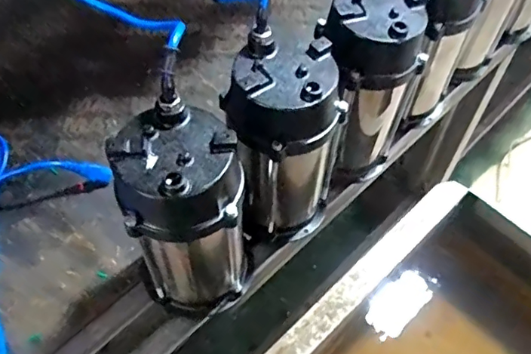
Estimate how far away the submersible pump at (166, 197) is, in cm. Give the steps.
Opposite edges: (166, 48), (226, 301)
Physical size ≈ 29.3 cm
Size in the image = √((226 − 166)² + (301 − 48)²) = 260 px
Focal length ≈ 500 px
Depth = focal length × physical size ÷ size in the image = 500 × 29.3 ÷ 260 = 56.3 cm
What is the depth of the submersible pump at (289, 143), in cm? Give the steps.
Opposite edges: (317, 38), (273, 237)
Physical size ≈ 25.4 cm
Size in the image = √((317 − 273)² + (237 − 38)²) = 204 px
Depth = focal length × physical size ÷ size in the image = 500 × 25.4 ÷ 204 = 62.3 cm
